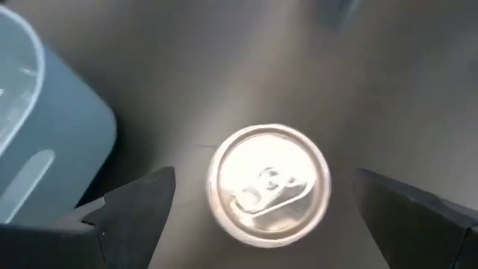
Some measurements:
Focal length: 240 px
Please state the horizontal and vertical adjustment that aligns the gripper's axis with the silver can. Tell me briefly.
Go 1.6cm to the right and 6.5cm down.
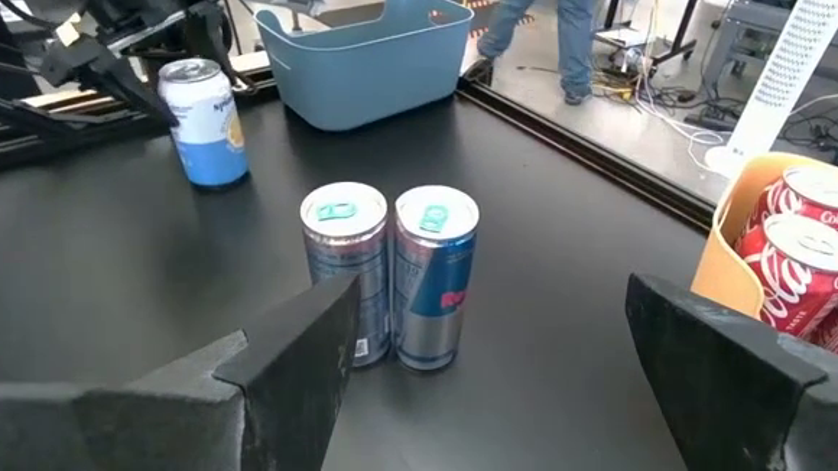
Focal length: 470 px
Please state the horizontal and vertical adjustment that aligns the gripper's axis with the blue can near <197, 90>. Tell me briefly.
Go 25.5cm to the left and 0.7cm up.
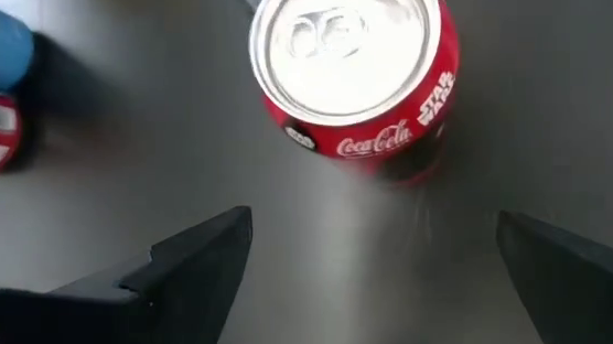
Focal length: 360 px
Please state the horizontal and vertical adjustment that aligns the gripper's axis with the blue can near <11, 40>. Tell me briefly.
Go 26.4cm to the left and 5.2cm up.
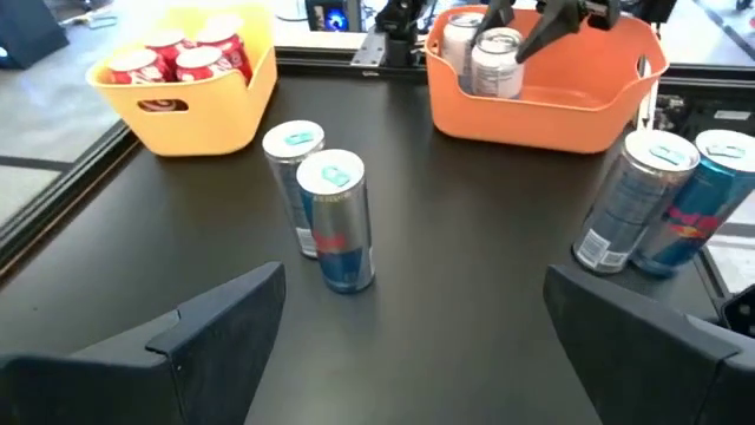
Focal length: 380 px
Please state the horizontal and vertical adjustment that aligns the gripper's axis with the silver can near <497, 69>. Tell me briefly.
Go 12.7cm to the right and 6.5cm up.
